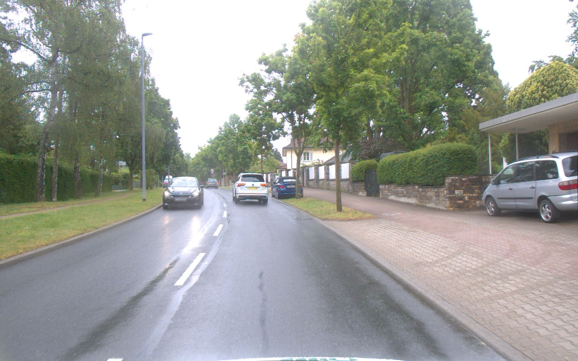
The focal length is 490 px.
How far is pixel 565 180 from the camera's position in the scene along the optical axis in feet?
41.1

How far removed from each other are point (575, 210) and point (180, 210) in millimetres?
14807

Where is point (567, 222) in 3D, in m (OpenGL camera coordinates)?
(6.94, -1.09, -12.34)

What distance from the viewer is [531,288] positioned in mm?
6194

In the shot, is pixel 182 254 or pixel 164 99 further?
pixel 164 99

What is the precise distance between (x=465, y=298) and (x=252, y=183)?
20374 mm

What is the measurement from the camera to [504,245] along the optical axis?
30.5ft

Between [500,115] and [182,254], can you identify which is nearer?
[182,254]

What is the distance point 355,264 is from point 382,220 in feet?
22.4

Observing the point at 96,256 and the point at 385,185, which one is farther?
the point at 385,185

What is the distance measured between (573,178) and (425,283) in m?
7.87

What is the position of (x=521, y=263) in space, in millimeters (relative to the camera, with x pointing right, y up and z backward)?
(3589, -1290, -7647)

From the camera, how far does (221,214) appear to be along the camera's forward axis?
755 inches

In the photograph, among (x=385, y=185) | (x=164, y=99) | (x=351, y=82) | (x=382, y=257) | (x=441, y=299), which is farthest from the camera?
(x=164, y=99)

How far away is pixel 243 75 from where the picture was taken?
2868 cm

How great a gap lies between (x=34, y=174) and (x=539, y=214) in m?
28.1

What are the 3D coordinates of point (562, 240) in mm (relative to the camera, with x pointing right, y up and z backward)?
(5234, -1167, -9452)

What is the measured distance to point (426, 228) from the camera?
1253 cm

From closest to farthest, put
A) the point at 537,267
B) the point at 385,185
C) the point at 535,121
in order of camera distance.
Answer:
the point at 537,267, the point at 535,121, the point at 385,185

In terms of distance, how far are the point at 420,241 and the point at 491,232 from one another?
1794mm

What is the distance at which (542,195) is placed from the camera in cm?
1358

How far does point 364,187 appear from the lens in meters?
31.0

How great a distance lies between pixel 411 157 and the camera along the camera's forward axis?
2286cm
